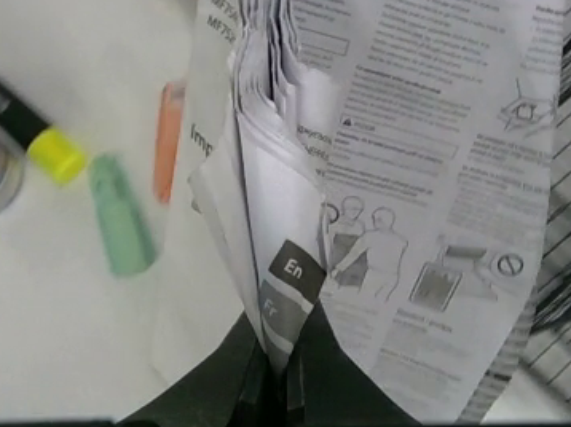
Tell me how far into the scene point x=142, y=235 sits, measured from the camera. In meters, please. About 0.413 meters
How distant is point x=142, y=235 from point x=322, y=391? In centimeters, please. About 34.0 centimeters
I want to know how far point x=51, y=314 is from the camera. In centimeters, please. About 40.7 centimeters
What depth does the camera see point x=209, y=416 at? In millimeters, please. About 78 millimeters
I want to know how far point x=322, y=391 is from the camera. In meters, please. About 0.087 meters
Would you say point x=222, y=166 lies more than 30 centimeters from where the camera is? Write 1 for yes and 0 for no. 0
